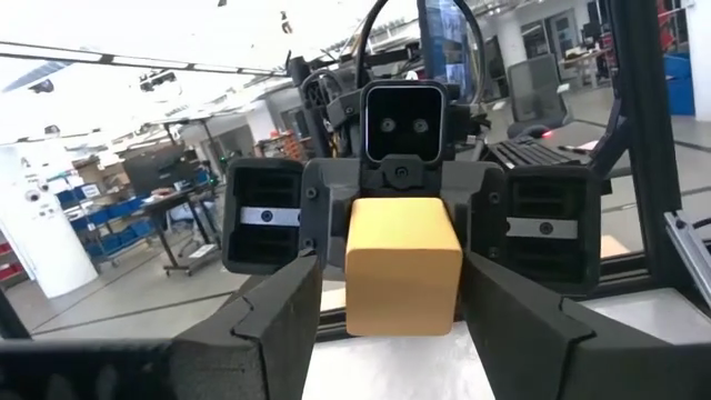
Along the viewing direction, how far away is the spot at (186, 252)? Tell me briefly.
Close to 15.1 feet.
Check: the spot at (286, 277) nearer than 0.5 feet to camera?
yes
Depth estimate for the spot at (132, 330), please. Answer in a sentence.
That's 10.4 feet.
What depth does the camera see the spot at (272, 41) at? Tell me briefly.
Around 15.9 feet.
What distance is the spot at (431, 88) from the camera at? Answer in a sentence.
Its depth is about 0.7 feet.
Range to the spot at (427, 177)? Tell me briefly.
Roughly 0.6 feet from the viewpoint.
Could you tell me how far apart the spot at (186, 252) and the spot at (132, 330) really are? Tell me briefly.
Just about 5.0 feet.
